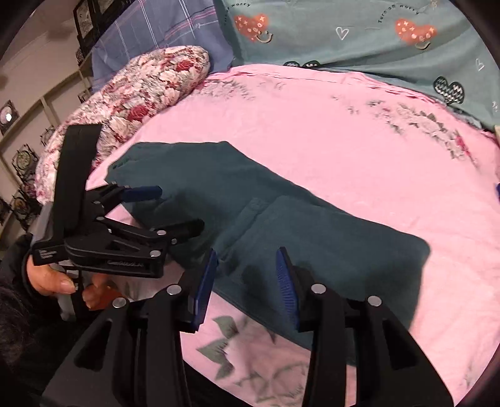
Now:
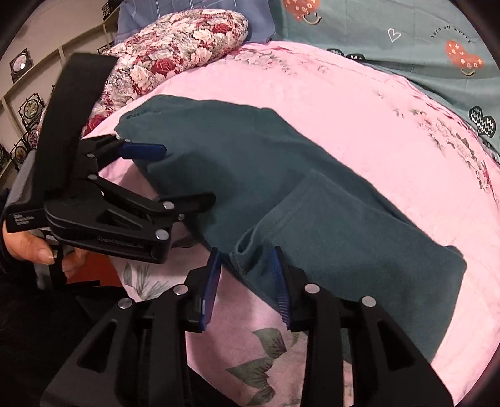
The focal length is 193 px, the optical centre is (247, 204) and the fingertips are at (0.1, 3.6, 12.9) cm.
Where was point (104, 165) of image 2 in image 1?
[109, 210]
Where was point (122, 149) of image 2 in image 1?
[123, 194]
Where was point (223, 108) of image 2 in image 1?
[190, 148]
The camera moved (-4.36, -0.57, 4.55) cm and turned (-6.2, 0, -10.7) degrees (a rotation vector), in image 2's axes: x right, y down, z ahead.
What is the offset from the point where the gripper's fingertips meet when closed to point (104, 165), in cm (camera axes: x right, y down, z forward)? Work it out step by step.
Same point in image 1: (109, 210)
Lens distortion: too large to triangulate
Estimated depth ≈ 13.9 cm
Right of the camera ≈ -13.3 cm
Down from the camera ≈ -3.5 cm
From the fingertips = (right, down, depth) − fingertips = (-13.3, -3.5, 13.9) − (0.1, 3.6, 12.9) = (-13.4, -7.1, 1.0) cm
If I closed now, would that point be between the fingertips? no
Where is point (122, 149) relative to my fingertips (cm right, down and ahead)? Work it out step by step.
Same point in image 1: (123, 194)
Lens distortion: too large to triangulate
Estimated depth ≈ 15.6 cm
Right of the camera ≈ -12.5 cm
Down from the camera ≈ -5.4 cm
From the fingertips = (right, down, depth) − fingertips = (-12.5, -5.4, 15.6) − (0.1, 3.6, 12.9) = (-12.6, -9.0, 2.7) cm
If I closed now, would that point be between the fingertips? no
